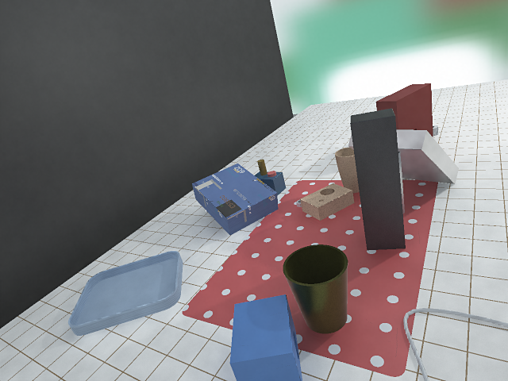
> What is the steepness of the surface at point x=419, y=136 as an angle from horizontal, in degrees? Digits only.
48
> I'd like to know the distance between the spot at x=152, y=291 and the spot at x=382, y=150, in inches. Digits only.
15.9
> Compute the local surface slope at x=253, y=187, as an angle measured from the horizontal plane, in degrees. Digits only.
16
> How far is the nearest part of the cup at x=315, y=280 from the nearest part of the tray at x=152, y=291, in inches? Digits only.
7.6
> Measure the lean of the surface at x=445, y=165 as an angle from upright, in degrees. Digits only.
0
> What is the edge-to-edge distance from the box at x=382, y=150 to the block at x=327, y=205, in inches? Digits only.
3.7
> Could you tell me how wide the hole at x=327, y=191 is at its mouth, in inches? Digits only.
1.1
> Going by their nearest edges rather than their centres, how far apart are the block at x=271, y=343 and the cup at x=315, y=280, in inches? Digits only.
0.3
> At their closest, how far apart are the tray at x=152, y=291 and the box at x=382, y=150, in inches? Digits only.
11.4
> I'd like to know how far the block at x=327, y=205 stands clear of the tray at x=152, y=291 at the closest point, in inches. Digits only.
9.7
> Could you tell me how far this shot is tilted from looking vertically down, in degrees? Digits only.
67
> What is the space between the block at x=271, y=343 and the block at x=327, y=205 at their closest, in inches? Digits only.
9.8
